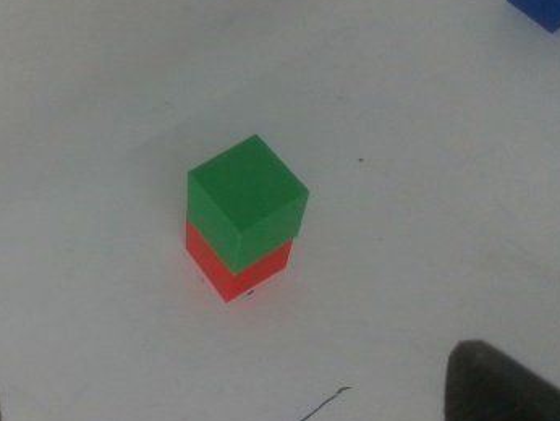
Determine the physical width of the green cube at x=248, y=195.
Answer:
About 6.4 cm, judging by the image.
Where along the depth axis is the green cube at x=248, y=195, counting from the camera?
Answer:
Somewhere near 40.4 cm.
